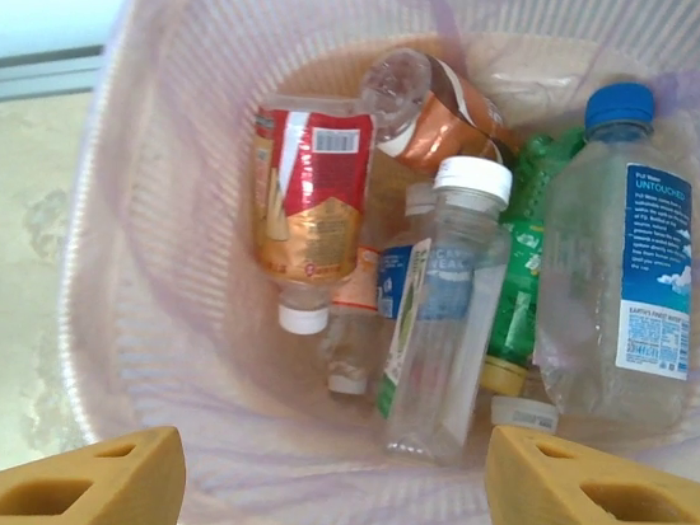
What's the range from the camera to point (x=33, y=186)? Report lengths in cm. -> 52.9 centimeters
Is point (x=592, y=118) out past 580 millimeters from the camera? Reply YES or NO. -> NO
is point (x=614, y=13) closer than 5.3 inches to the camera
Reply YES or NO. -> NO
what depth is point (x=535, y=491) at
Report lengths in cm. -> 7.4 centimeters
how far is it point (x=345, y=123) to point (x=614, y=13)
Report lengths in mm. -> 126 millimeters
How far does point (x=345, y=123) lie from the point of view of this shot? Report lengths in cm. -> 24.2 centimeters
